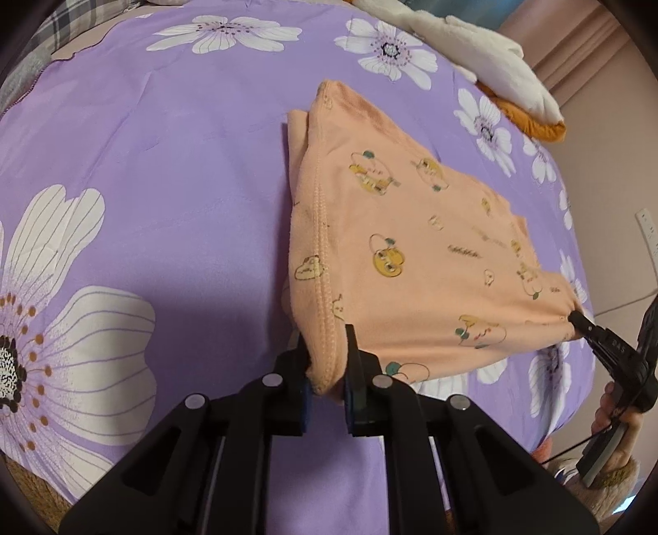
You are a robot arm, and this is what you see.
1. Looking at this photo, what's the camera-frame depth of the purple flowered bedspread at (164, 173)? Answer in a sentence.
The depth is 128 mm.
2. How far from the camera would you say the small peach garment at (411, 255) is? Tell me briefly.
Somewhere near 162 mm.
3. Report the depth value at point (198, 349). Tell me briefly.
104 mm or so.
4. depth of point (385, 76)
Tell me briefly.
341 mm, roughly.
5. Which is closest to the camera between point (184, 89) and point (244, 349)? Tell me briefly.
Point (244, 349).
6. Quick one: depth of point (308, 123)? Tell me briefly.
Roughly 173 mm.
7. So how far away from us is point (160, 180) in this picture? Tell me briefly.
Depth: 125 mm.
